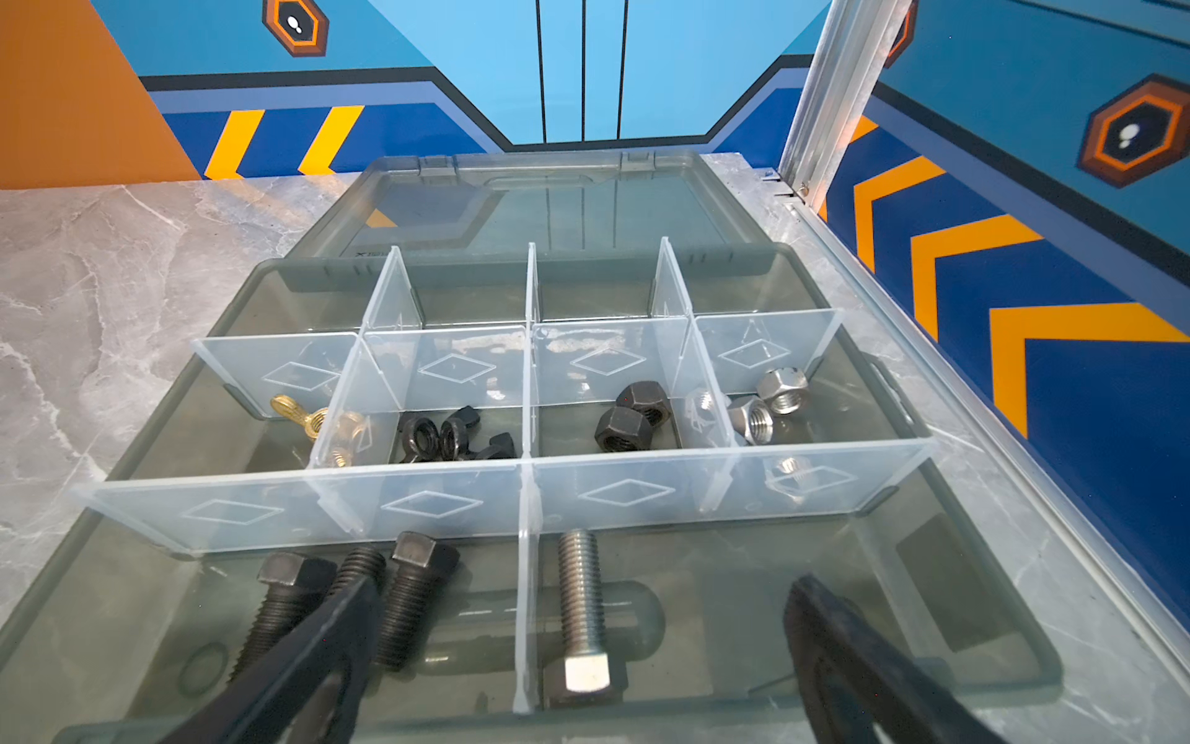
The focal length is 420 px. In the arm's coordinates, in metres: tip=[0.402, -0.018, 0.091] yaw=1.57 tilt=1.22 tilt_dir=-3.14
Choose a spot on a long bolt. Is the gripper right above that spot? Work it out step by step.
Long bolt: pixel (578, 591)
Spot straight below the gripper: (584, 655)
Offset right in the image ≈ -0.002 m
Offset up in the image ≈ 0.020 m
Image right, in the arm's axes = (cos(yaw), sin(yaw)) = (cos(1.57), sin(1.57)) = (0.001, 1.000)
Image up, in the arm's axes = (-sin(yaw), cos(yaw)) = (-1.000, 0.001)
Move = offset right * image right + offset up * image up = -0.002 * (0.001, 1.000) + 0.020 * (-1.000, 0.001) = (-0.020, -0.002) m
Goal = tip + move = (0.402, -0.018) + (-0.020, -0.002) = (0.382, -0.020) m
Length of the move = sqrt((-0.020)^2 + (-0.002)^2) = 0.02010 m
Lined up (within 0.02 m)? 0.02010 >= 0.02, so no
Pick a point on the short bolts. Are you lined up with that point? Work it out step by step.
Short bolts: pixel (413, 599)
Spot straight below the gripper: (584, 655)
Offset right in the image ≈ -0.062 m
Offset up in the image ≈ 0.017 m
Image right, in the arm's axes = (cos(yaw), sin(yaw)) = (cos(1.57), sin(1.57)) = (0.001, 1.000)
Image up, in the arm's axes = (-sin(yaw), cos(yaw)) = (-1.000, 0.001)
Move = offset right * image right + offset up * image up = -0.062 * (0.001, 1.000) + 0.017 * (-1.000, 0.001) = (-0.017, -0.062) m
Goal = tip + move = (0.402, -0.018) + (-0.017, -0.062) = (0.385, -0.080) m
Length of the move = sqrt((-0.017)^2 + (-0.062)^2) = 0.064 m
Lined up (within 0.02 m)? 0.064 >= 0.02, so no
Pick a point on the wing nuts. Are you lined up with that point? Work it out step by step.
Wing nuts: pixel (300, 413)
Spot straight below the gripper: (584, 655)
Offset right in the image ≈ -0.140 m
Offset up in the image ≈ 0.094 m
Image right, in the arm's axes = (cos(yaw), sin(yaw)) = (cos(1.57), sin(1.57)) = (0.001, 1.000)
Image up, in the arm's axes = (-sin(yaw), cos(yaw)) = (-1.000, 0.001)
Move = offset right * image right + offset up * image up = -0.140 * (0.001, 1.000) + 0.094 * (-1.000, 0.001) = (-0.094, -0.140) m
Goal = tip + move = (0.402, -0.018) + (-0.094, -0.140) = (0.308, -0.158) m
Length of the move = sqrt((-0.094)^2 + (-0.140)^2) = 0.169 m
Lined up (within 0.02 m)? 0.169 >= 0.02, so no
